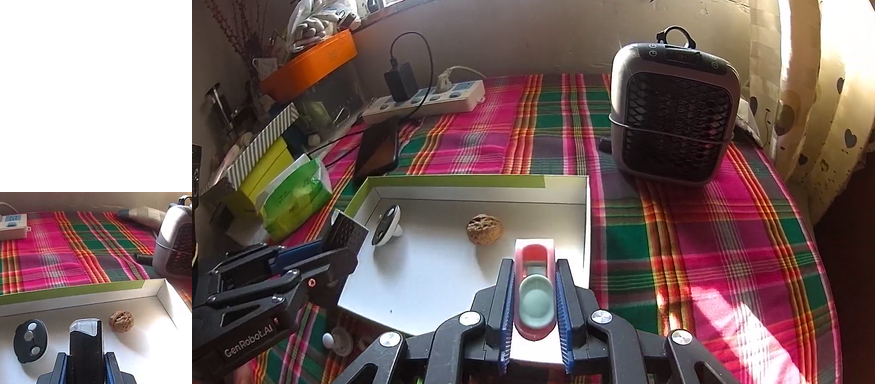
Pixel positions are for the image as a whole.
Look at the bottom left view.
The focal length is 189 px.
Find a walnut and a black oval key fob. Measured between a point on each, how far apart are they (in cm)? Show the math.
Walnut: pixel (121, 320), depth ≈ 20.7 cm
Black oval key fob: pixel (30, 341), depth ≈ 17.8 cm
Difference in the image plane ≈ 9.5 cm
Depth difference = 20.7 - 17.8 = 2.9 cm
Straight-line distance = √(difference in the image plane² + depth difference²) = √(9.5² + 2.9²) = 9.9 cm
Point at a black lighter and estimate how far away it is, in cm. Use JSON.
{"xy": [87, 372], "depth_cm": 10.0}
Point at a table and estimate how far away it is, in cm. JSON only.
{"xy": [36, 264], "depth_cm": 28.5}
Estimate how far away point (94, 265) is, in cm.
30.7
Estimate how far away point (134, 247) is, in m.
0.37
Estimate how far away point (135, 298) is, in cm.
26.3
